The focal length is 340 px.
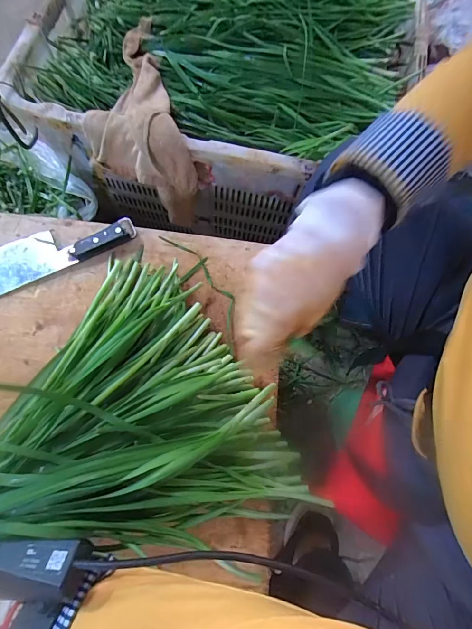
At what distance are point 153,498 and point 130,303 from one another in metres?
0.207

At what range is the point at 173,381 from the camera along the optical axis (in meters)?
0.350

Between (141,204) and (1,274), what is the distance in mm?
380

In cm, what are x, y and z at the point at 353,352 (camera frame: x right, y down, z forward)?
(26.9, 8.8, 79.5)

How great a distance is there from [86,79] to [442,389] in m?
0.694

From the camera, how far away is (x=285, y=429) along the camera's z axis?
722 mm

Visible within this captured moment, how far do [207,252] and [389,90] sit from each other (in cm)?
42.9

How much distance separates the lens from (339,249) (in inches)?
10.13

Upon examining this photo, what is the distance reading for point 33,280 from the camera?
1.359ft

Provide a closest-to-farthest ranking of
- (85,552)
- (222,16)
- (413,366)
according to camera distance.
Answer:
(85,552) < (413,366) < (222,16)

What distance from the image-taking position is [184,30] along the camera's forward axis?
0.618m

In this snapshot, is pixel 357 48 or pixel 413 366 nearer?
pixel 413 366

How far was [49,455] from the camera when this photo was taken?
11.49 inches

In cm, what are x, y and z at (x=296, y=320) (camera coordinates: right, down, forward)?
(4.5, 0.4, 25.7)

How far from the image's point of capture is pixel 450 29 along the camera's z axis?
2.935ft

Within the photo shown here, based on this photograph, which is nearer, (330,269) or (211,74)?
(330,269)

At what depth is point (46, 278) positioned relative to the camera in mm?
421

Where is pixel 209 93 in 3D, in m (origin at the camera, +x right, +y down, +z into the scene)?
(-0.049, -0.391, 0.595)

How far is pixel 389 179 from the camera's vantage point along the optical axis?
262 millimetres

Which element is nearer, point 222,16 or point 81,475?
point 81,475

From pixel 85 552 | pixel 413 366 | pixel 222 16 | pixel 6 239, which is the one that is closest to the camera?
pixel 85 552

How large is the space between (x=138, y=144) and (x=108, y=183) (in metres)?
0.231

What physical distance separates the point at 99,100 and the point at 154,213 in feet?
0.773
